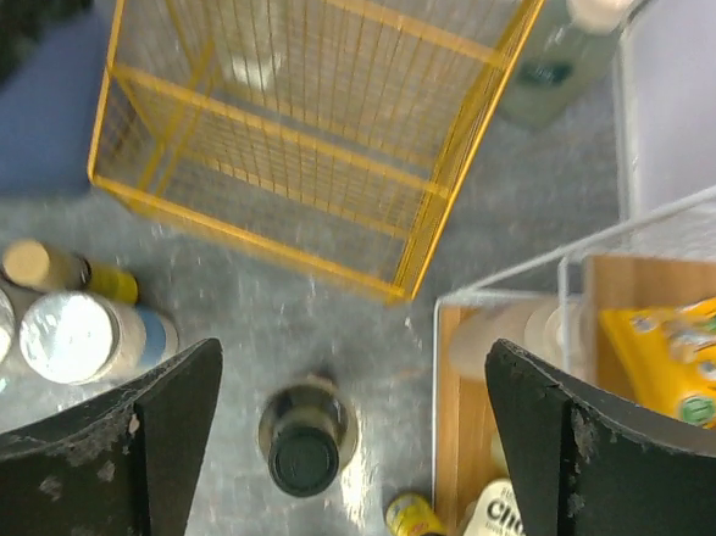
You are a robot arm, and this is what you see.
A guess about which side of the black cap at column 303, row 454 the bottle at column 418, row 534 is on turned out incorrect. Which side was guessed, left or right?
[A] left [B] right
A
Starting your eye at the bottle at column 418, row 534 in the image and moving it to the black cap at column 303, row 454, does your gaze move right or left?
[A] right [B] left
B
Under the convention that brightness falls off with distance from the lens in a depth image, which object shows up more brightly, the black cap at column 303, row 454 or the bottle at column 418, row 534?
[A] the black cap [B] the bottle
A
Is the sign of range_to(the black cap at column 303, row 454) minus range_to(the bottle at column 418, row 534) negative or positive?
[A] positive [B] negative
B
